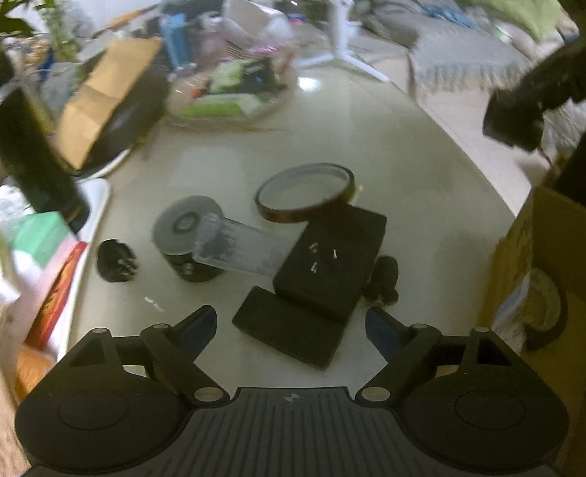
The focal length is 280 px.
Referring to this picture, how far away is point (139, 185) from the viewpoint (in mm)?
307

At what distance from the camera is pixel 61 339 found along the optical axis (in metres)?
0.169

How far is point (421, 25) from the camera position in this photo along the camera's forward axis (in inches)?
40.32

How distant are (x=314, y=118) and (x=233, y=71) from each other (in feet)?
0.585

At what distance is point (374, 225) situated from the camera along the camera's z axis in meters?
0.200

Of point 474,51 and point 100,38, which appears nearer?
point 100,38

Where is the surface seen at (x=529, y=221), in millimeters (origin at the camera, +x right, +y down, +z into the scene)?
(153, -12, 135)

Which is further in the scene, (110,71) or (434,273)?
(110,71)

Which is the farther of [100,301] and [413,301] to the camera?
[100,301]

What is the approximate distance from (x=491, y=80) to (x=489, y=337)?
5.638 feet

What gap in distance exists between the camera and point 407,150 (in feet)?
0.978

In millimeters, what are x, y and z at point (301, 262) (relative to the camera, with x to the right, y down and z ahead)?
(5, 15, 181)

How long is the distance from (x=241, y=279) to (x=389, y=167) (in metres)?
0.189

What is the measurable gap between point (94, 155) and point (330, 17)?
1.523 ft

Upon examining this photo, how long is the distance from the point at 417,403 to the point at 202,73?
574mm

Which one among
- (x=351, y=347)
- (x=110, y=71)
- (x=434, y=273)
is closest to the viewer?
(x=351, y=347)

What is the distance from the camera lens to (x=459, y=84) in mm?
1131

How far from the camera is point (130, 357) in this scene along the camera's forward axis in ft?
0.258

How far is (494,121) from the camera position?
16.0 cm

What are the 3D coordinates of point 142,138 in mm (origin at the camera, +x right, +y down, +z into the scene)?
(-232, -155, 373)

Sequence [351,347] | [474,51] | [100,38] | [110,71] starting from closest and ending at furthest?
[351,347] → [110,71] → [100,38] → [474,51]

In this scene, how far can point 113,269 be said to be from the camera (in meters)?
0.201

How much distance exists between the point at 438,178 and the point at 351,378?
0.219 meters
